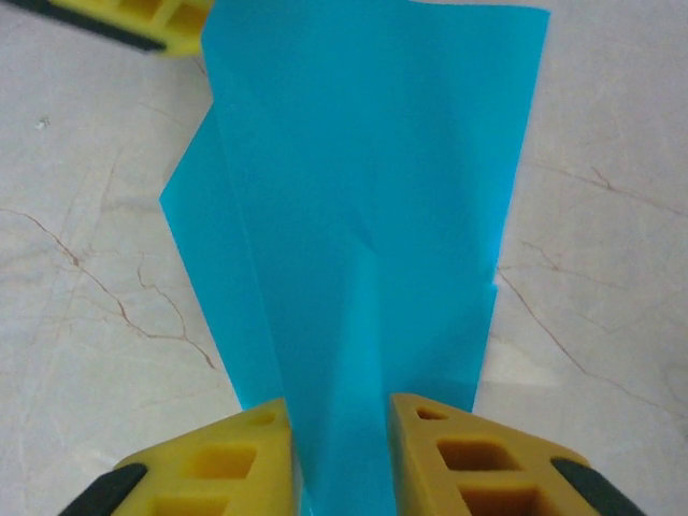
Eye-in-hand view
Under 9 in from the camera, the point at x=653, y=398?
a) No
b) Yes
b)
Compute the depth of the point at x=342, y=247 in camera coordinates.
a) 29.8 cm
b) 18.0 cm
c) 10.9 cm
c)
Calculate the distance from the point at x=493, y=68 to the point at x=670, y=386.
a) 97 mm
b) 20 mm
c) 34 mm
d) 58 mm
a)
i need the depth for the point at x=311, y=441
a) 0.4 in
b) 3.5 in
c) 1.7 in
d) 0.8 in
b)
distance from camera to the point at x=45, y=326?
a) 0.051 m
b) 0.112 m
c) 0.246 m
b)
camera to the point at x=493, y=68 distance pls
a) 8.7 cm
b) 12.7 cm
b)
